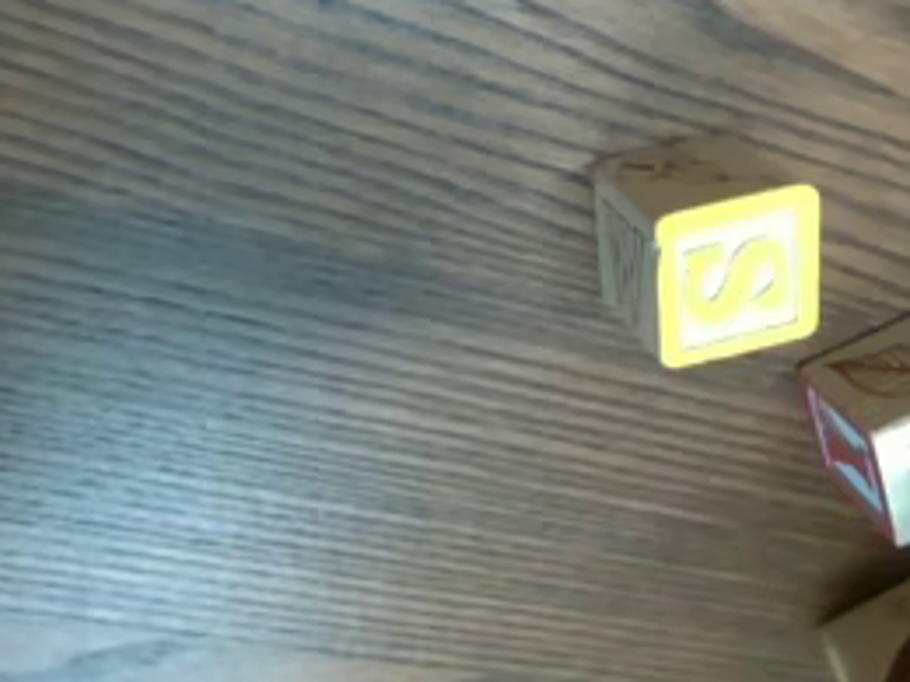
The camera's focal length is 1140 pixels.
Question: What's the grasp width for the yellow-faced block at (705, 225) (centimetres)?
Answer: 4 cm

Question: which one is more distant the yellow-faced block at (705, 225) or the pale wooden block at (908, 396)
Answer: the pale wooden block

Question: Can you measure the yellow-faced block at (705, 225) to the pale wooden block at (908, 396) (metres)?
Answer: 0.07 m

